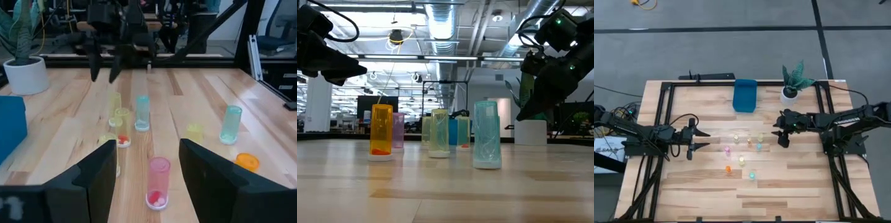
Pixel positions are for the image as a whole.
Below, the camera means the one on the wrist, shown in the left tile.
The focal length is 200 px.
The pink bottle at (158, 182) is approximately 2.2 cm in width.
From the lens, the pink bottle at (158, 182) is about 21.3 cm away.
